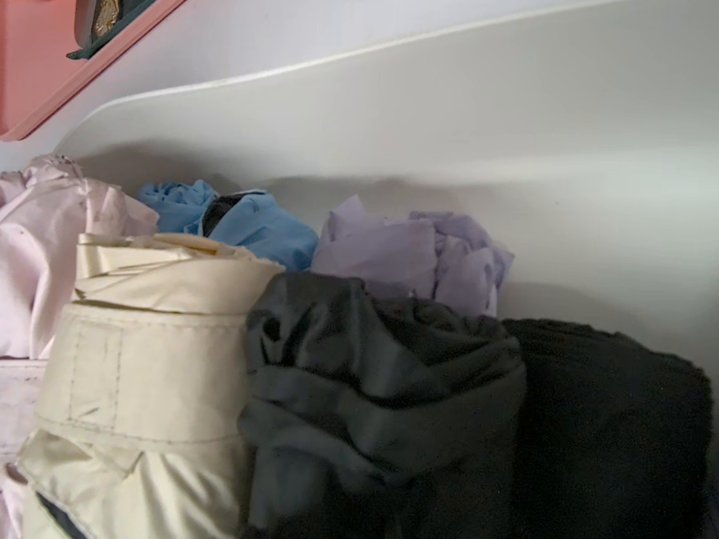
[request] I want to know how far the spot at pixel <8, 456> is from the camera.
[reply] 5.0 in
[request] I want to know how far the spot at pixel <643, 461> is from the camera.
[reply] 4.5 in
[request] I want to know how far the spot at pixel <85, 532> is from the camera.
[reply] 3.3 in
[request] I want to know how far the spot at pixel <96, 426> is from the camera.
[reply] 3.5 in
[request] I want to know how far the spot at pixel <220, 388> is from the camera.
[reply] 3.5 in
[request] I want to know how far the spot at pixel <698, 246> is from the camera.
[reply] 6.2 in
